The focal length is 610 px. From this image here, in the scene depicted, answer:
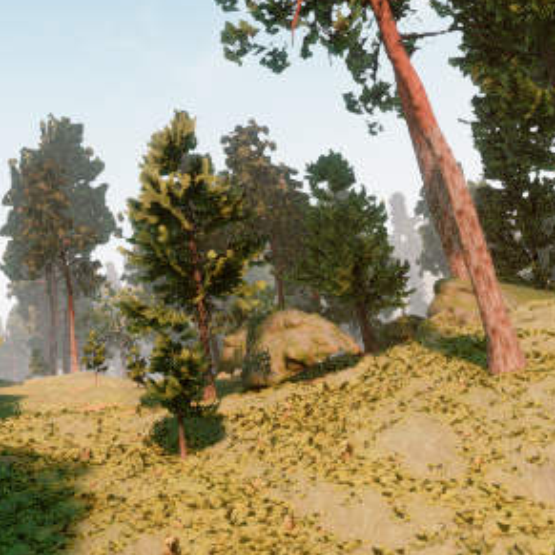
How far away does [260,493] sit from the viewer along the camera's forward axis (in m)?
22.8

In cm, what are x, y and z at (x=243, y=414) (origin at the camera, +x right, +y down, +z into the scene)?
(-164, 649, 3083)

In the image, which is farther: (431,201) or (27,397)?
(431,201)

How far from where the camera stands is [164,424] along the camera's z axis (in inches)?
1235

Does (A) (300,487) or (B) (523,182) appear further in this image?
(B) (523,182)

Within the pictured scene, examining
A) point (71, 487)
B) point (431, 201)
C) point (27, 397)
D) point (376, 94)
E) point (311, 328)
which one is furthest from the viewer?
point (376, 94)

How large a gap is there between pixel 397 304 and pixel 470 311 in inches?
212

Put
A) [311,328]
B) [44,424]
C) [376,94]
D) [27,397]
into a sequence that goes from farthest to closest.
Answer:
[376,94]
[27,397]
[311,328]
[44,424]

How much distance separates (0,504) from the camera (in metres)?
23.1

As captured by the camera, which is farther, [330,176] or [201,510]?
[330,176]

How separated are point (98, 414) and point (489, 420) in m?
20.2

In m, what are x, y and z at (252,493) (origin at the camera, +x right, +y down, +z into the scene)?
(-0.85, 7.46, 22.73)

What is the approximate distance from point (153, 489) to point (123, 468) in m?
2.45

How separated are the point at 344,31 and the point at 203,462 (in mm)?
20624

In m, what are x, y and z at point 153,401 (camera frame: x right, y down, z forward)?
(-7.54, 7.33, 38.70)

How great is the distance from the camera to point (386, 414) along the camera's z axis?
26.4m

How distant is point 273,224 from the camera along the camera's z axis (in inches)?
2796

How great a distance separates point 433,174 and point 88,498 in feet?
113

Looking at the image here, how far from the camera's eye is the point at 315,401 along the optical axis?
3067 centimetres

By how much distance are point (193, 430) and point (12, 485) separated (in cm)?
850

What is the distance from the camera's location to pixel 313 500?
70.8 feet

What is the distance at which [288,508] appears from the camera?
21345 mm

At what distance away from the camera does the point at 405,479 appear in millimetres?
22137
